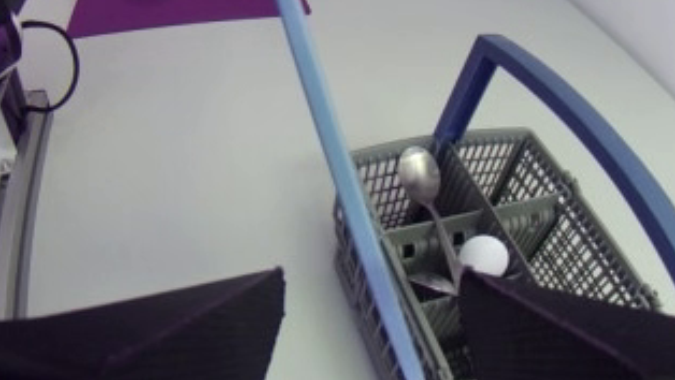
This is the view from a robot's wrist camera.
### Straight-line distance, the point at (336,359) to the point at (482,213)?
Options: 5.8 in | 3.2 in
5.8 in

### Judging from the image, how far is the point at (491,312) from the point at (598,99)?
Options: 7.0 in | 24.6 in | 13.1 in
24.6 in

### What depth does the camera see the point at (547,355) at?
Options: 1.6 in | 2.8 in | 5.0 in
2.8 in

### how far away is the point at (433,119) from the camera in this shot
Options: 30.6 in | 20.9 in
20.9 in

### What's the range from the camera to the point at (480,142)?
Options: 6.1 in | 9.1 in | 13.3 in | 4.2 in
13.3 in

